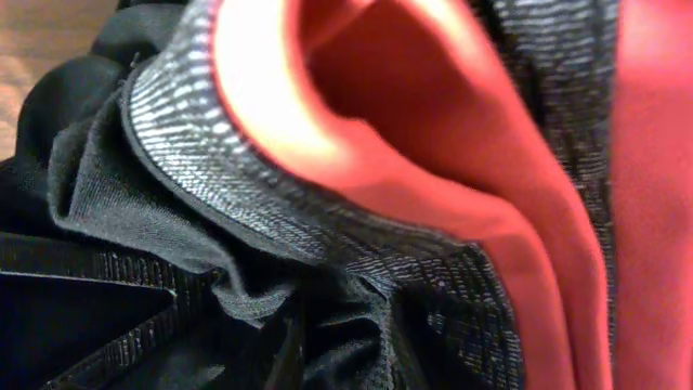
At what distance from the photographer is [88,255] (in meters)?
0.12

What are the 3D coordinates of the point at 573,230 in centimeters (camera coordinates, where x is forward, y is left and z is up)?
(7.9, -5.2, -0.8)

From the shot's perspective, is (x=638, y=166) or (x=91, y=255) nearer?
(x=638, y=166)

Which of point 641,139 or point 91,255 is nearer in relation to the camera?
point 641,139

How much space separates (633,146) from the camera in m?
0.08

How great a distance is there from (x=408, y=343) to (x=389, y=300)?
0.077 feet

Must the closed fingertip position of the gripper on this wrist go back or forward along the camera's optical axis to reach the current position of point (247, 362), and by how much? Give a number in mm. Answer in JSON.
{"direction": "back", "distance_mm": 35}

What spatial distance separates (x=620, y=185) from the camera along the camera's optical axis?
81 mm

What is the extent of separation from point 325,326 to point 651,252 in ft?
0.29

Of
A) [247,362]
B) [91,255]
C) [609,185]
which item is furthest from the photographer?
[91,255]

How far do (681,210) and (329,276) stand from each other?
0.09m

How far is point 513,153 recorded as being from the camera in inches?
2.96

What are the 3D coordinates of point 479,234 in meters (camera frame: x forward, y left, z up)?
(0.070, -0.027, -0.008)

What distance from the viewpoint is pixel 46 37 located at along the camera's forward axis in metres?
0.15

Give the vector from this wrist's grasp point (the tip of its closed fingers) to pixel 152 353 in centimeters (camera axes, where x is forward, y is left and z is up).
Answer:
(2.8, 6.7, -2.2)

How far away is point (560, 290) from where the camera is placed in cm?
8.1

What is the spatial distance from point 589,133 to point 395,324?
61 millimetres

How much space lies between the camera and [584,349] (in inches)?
3.30

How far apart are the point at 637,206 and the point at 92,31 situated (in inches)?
7.40

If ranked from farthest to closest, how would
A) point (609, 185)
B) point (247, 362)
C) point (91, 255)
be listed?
point (91, 255) > point (609, 185) > point (247, 362)

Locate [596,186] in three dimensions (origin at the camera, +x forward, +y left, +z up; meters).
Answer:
(0.082, -0.060, 0.002)

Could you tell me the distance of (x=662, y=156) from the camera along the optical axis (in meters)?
0.08

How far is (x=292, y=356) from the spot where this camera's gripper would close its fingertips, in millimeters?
24

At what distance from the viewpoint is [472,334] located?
81 millimetres

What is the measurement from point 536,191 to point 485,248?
0.061 ft

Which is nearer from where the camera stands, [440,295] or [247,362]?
[247,362]

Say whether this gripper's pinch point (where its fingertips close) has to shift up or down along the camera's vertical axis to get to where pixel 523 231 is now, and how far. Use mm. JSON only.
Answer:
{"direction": "up", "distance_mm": 27}
